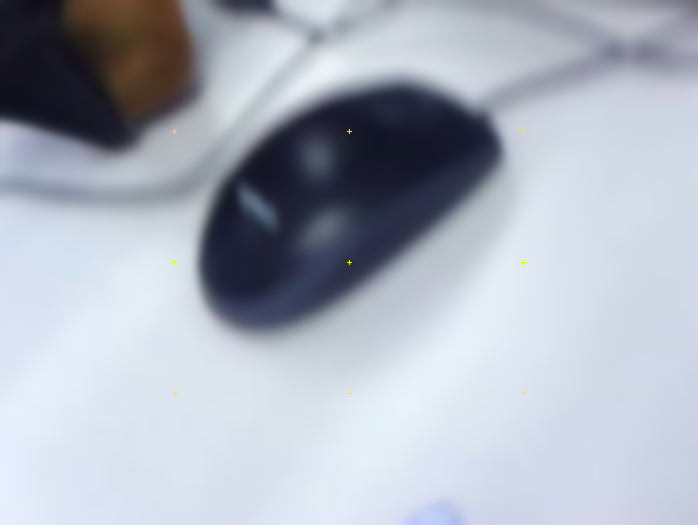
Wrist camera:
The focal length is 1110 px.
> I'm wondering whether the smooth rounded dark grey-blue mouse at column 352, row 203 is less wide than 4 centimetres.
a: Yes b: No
b
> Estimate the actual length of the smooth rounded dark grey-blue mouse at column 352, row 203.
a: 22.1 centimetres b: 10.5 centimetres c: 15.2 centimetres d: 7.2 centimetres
b
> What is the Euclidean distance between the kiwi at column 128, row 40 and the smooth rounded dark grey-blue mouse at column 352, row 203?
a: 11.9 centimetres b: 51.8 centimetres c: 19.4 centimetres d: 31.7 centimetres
a
